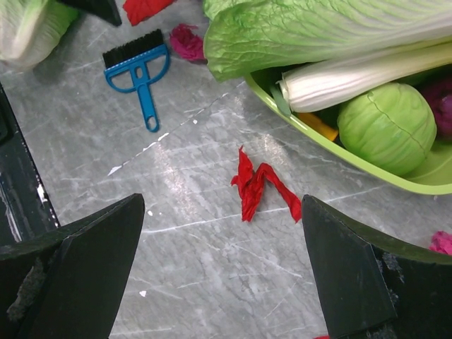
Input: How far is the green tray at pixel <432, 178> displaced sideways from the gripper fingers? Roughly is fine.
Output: Right: 22 centimeters
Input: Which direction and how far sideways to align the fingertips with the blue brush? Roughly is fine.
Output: Left: 16 centimeters
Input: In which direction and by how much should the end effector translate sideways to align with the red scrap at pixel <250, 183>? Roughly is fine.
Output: Right: 3 centimeters
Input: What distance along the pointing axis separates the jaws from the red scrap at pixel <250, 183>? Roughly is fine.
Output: About 13 centimeters
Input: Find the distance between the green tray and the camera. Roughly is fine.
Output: About 29 centimeters
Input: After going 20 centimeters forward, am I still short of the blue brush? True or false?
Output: True
